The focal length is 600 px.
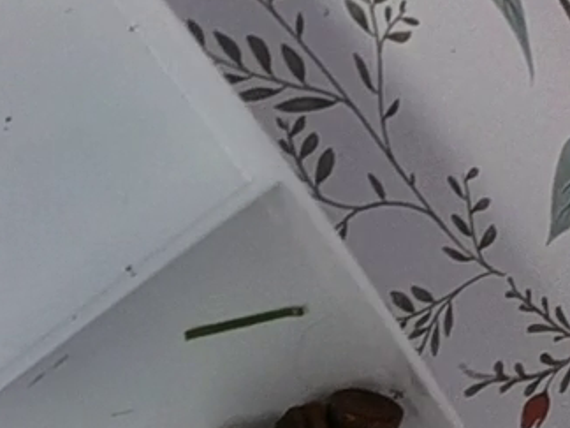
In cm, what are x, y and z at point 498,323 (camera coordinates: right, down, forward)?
(5.1, 2.5, 13.4)

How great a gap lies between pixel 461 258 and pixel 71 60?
0.10 meters

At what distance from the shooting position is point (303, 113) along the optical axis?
0.413 ft

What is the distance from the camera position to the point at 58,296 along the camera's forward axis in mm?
117

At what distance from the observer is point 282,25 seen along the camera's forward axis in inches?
4.92

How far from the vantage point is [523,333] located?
135mm

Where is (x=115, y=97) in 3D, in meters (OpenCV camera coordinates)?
(-0.034, -0.024, 0.118)

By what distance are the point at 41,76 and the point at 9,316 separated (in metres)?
0.05

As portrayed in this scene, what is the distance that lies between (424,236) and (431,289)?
12 mm

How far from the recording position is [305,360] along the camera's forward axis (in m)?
0.12

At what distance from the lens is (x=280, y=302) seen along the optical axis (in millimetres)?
124

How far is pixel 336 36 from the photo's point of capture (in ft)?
0.42

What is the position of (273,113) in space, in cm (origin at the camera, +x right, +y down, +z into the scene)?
(-0.2, -2.1, 12.5)

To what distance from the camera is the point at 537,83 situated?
0.441 feet

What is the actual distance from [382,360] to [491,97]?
0.07 metres

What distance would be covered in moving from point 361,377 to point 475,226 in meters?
0.04

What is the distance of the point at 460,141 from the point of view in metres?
0.13

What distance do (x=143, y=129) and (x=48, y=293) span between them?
0.04 metres
